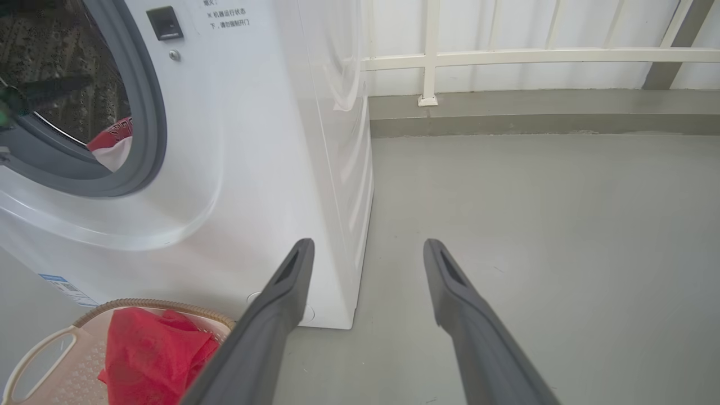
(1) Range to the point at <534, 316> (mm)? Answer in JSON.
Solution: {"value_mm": 493}
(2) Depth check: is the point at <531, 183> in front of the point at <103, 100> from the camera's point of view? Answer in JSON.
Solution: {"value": false}
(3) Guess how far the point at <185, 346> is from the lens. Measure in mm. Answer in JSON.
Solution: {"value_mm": 370}
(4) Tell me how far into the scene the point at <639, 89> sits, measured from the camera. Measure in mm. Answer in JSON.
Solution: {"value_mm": 1033}
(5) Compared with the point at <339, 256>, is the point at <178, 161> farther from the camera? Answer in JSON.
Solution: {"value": false}
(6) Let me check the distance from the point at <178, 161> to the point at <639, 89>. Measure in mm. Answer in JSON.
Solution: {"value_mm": 1583}
